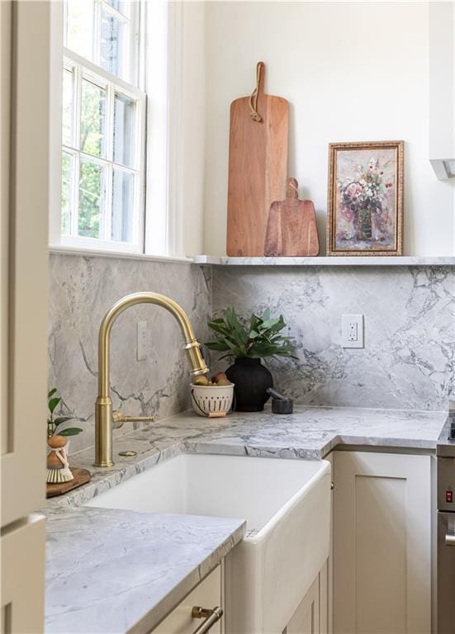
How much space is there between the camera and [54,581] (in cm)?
106

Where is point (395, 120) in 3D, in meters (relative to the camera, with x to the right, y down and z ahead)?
(0.57, -0.67, 2.72)

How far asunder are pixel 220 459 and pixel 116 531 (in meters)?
0.83

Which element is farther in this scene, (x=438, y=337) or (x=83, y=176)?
(x=438, y=337)

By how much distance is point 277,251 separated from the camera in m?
2.78

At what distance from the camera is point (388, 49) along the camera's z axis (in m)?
2.73

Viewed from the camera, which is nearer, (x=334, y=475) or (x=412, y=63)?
(x=334, y=475)

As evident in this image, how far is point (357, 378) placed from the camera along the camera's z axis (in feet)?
9.04

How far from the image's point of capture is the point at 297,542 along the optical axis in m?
1.61

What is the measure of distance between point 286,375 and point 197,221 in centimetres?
63

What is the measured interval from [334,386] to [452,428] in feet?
2.14

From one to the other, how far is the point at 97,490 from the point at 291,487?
0.60 metres

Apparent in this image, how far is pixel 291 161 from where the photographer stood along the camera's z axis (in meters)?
2.83

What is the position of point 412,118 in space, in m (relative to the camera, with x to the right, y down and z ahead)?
(0.63, -0.67, 2.70)

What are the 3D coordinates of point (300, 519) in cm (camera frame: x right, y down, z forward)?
(15, 41, 162)

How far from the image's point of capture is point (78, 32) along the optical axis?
2.19 metres

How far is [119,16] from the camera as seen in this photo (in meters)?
2.42

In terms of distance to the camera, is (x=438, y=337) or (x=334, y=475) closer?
(x=334, y=475)

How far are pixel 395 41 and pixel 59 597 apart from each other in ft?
7.51

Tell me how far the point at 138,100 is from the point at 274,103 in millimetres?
536

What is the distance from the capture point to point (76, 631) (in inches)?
35.3
